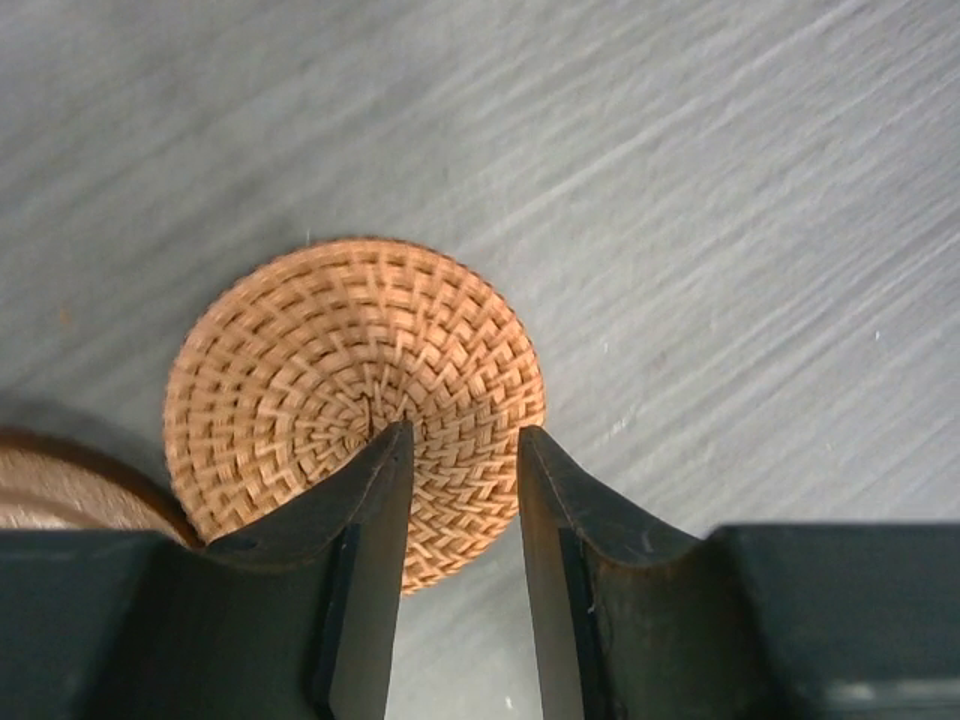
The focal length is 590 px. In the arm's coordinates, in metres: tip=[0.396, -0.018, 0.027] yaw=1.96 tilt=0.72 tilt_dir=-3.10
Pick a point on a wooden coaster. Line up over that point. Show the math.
Wooden coaster: pixel (57, 486)
Spot straight below the gripper: (456, 429)
Gap right in the image ≈ -0.095 m
Gap up in the image ≈ -0.007 m
Image right, in the arm's axes = (cos(yaw), sin(yaw)) = (cos(1.96), sin(1.96)) = (-0.379, 0.925)
Image up, in the arm's axes = (-sin(yaw), cos(yaw)) = (-0.925, -0.379)
Move = gap right · image right + gap up · image up = -0.095 · (-0.379, 0.925) + (-0.007) · (-0.925, -0.379) = (0.042, -0.085) m
Goal = tip + move = (0.396, -0.018) + (0.042, -0.085) = (0.438, -0.103) m
Distance to move = √(0.042² + (-0.085)²) = 0.095 m
Lined up already (within 0.02 m)? 0.095 ≥ 0.02, so no
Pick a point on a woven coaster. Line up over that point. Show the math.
Woven coaster: pixel (351, 336)
Spot straight below the gripper: (456, 429)
Gap right in the image ≈ -0.026 m
Gap up in the image ≈ 0.026 m
Image right, in the arm's axes = (cos(yaw), sin(yaw)) = (cos(1.96), sin(1.96)) = (-0.379, 0.925)
Image up, in the arm's axes = (-sin(yaw), cos(yaw)) = (-0.925, -0.379)
Move = gap right · image right + gap up · image up = -0.026 · (-0.379, 0.925) + 0.026 · (-0.925, -0.379) = (-0.014, -0.034) m
Goal = tip + move = (0.396, -0.018) + (-0.014, -0.034) = (0.382, -0.052) m
Distance to move = √((-0.014)² + (-0.034)²) = 0.037 m
Lined up already (within 0.02 m)? 0.037 ≥ 0.02, so no
